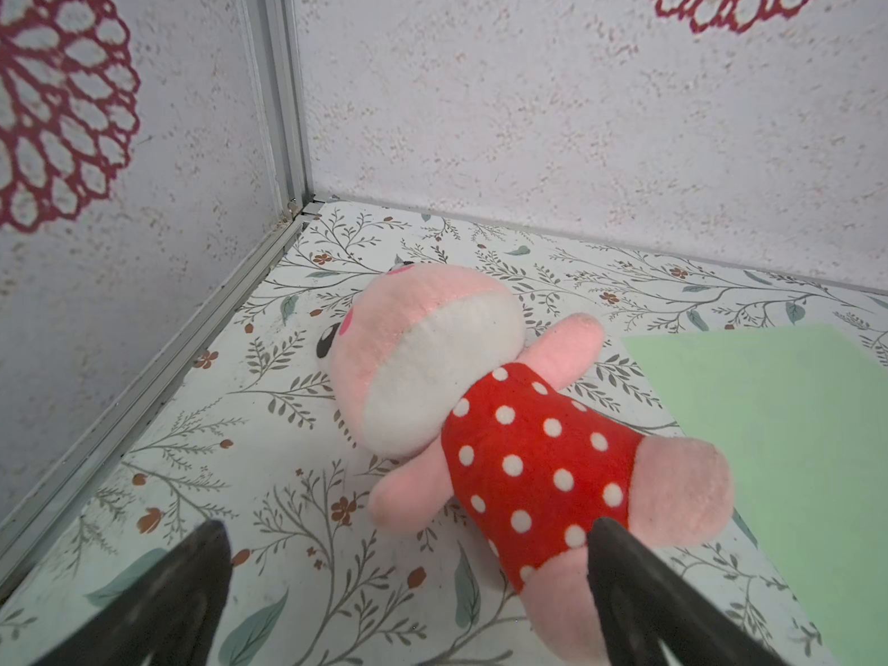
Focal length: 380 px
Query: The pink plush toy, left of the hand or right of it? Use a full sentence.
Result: Relative to the end effector, the pink plush toy falls on the right.
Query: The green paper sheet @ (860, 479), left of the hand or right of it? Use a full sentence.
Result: Relative to the end effector, the green paper sheet falls on the right.
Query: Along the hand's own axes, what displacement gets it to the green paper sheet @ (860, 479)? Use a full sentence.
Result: In the gripper frame, the offset from the fingertips to the green paper sheet @ (860, 479) is 0.271 m to the right, 0.091 m down and 0.100 m forward.
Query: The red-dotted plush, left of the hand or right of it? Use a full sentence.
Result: Relative to the end effector, the red-dotted plush falls on the right.
